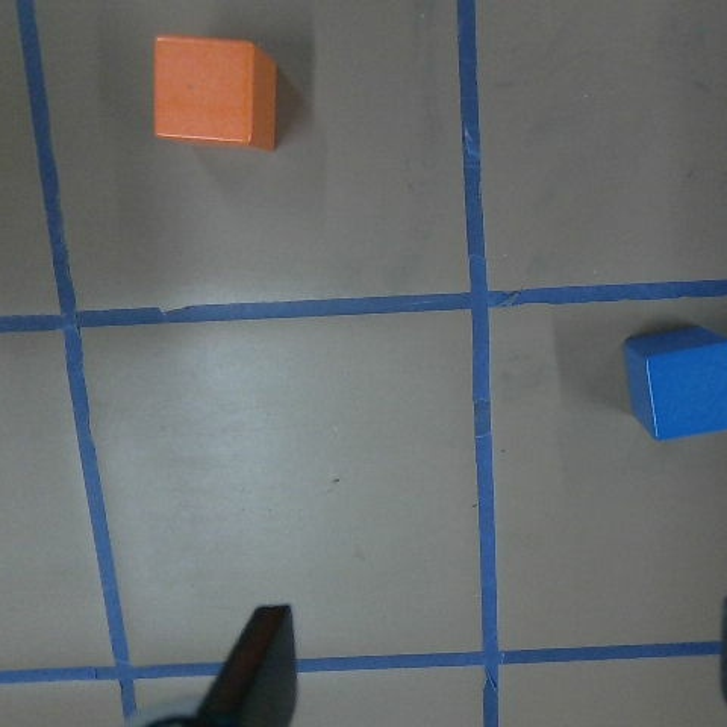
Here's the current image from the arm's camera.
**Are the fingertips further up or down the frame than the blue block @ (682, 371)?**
down

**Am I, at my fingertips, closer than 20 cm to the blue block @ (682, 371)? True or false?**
false

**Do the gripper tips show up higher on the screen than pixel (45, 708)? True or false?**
true

